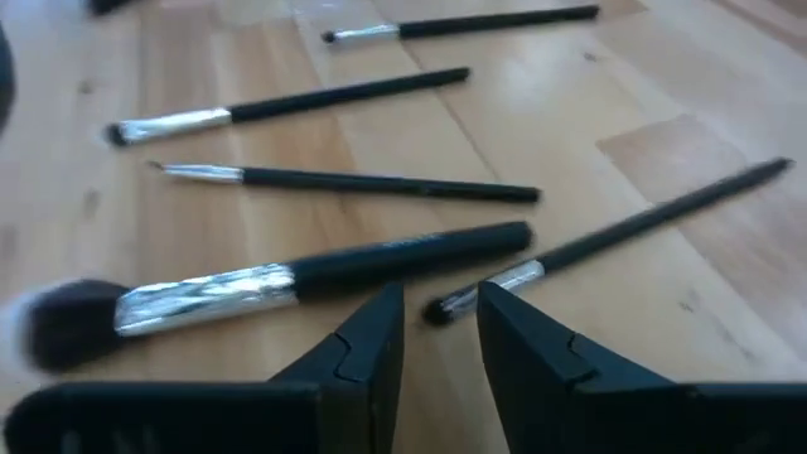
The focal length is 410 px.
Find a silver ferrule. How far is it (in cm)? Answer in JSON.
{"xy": [172, 304], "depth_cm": 11.2}
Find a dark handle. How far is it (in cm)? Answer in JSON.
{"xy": [298, 102], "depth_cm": 17.3}
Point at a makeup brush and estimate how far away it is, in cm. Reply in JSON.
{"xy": [88, 315], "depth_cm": 10.9}
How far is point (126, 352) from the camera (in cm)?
11.4
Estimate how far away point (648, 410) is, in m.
0.043
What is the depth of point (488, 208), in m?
0.140
